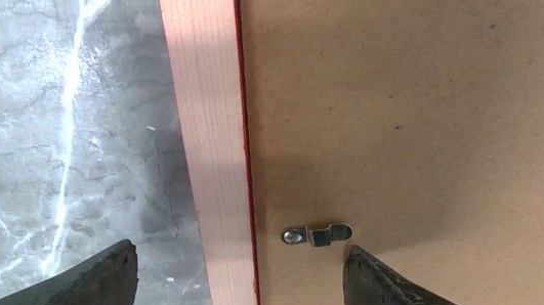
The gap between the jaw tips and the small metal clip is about 20 millimetres.
